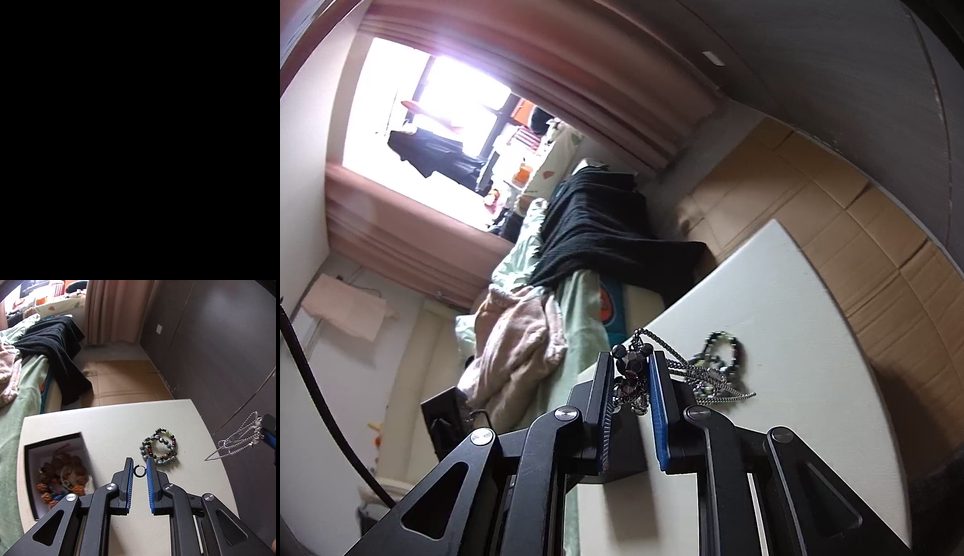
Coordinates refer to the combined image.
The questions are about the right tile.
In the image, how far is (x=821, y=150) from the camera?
66.9cm

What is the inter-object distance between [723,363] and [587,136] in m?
1.37

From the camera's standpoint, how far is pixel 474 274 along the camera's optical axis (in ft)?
6.43

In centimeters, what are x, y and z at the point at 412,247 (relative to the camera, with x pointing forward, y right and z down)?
(167.8, -161.0, -25.9)

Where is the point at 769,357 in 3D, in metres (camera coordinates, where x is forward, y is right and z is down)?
(0.216, 0.132, 0.070)

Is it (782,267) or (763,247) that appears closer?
(782,267)

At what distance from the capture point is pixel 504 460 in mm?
61

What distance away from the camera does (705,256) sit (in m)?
0.99

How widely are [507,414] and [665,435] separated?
0.73 m

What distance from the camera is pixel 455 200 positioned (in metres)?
1.91

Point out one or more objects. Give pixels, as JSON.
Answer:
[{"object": "bracelets", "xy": [720, 349]}]

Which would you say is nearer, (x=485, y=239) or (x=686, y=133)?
(x=686, y=133)

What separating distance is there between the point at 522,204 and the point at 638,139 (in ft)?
2.82

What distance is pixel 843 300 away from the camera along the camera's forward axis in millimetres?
493

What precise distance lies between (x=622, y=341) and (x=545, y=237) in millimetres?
722

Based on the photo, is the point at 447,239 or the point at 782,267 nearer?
the point at 782,267

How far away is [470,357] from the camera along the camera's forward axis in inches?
46.93

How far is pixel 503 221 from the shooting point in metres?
2.02
